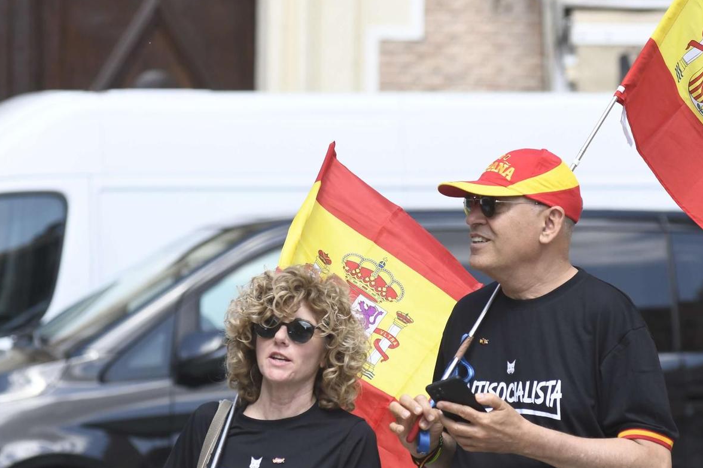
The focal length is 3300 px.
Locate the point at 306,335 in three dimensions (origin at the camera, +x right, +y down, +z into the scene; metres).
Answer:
(-0.09, 0.21, 6.87)

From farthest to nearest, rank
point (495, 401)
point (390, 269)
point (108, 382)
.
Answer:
point (108, 382) → point (390, 269) → point (495, 401)

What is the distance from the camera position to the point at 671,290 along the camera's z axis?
14681 mm

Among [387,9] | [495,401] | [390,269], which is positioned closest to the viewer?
[495,401]

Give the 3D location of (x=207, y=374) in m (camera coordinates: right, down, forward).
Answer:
(-0.60, 0.59, 13.88)

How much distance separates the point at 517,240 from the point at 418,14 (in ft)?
64.6

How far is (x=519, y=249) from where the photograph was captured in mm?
7059

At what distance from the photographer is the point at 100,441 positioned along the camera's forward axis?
1400 cm

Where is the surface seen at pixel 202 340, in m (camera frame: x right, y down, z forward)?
(-0.62, 0.45, 13.79)

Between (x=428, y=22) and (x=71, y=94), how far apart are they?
9533 millimetres

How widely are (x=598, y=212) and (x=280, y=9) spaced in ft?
39.3

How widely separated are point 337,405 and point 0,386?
7.35m

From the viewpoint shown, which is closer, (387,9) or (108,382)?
(108,382)

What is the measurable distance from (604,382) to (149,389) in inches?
291

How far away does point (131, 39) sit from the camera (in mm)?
27233

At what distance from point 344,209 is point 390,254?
0.17m

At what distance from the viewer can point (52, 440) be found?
1393cm

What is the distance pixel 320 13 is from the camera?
26.5m

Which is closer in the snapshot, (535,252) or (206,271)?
(535,252)

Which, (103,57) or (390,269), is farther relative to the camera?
(103,57)

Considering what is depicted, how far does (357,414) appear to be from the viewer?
8157 mm

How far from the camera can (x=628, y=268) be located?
1470 centimetres

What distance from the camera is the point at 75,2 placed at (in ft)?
89.7
